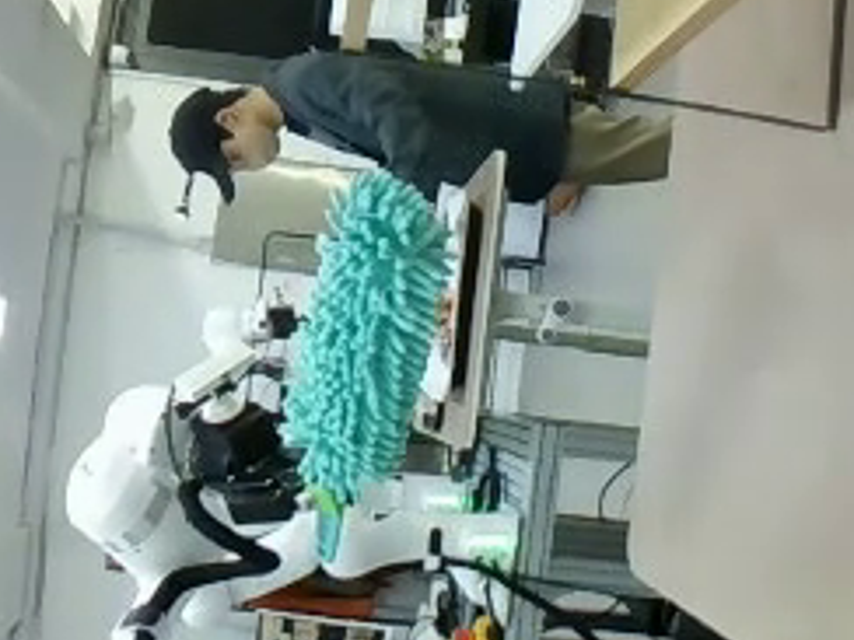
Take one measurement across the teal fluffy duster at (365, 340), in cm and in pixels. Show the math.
Physical size ≈ 9.1 cm
Opposite edges: (307, 326), (429, 356)
Apparent size = √((429 - 307)² + (356 - 326)²) = 126 px
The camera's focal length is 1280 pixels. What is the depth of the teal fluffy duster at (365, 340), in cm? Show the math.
Distance = focal length × physical size / apparent size = 1280 × 9.1 / 126 = 92.4 cm
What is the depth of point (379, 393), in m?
0.898
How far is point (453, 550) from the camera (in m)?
2.581
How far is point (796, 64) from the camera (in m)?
0.896
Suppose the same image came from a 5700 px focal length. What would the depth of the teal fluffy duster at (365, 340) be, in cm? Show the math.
Distance = focal length × physical size / apparent size = 5700 × 9.1 / 126 = 411.7 cm
